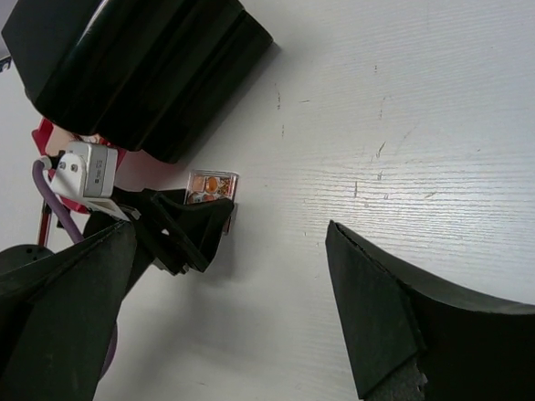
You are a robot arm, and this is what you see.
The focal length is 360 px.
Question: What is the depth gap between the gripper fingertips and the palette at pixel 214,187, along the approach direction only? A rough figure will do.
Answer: Around 19 centimeters.

